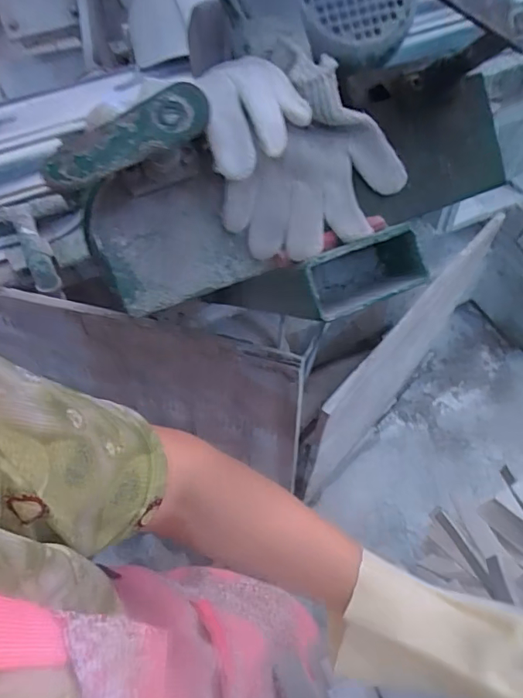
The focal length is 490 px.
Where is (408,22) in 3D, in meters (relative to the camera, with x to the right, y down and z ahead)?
(0.143, -0.318, 0.476)

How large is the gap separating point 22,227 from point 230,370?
40.3 cm

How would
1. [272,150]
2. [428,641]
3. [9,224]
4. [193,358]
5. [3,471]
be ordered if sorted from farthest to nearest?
1. [9,224]
2. [193,358]
3. [272,150]
4. [428,641]
5. [3,471]

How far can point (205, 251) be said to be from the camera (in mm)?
387

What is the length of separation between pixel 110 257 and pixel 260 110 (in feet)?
0.496

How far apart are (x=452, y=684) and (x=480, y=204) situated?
3.861 ft

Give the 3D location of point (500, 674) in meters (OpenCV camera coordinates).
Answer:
(0.135, 0.183, 0.275)

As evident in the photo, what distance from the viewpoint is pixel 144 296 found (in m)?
0.379

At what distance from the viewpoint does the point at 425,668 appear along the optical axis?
0.952 ft

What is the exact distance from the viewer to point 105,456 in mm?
254

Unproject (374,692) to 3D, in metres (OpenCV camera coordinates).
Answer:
(0.081, 0.245, 0.348)

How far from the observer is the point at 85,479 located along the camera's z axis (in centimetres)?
23.8

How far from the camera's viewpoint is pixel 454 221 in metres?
1.173

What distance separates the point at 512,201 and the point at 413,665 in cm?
127.7

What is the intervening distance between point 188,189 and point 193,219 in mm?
23

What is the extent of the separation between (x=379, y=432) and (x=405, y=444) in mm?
77

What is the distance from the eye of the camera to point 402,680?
11.89 inches

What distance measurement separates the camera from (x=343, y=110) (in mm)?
377

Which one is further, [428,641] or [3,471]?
[428,641]

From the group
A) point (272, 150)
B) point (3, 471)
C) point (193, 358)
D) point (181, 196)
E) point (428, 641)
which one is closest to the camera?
point (3, 471)

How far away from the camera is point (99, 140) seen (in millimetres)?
255

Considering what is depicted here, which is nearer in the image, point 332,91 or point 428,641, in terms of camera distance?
point 428,641

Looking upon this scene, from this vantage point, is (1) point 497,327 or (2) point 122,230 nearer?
(2) point 122,230
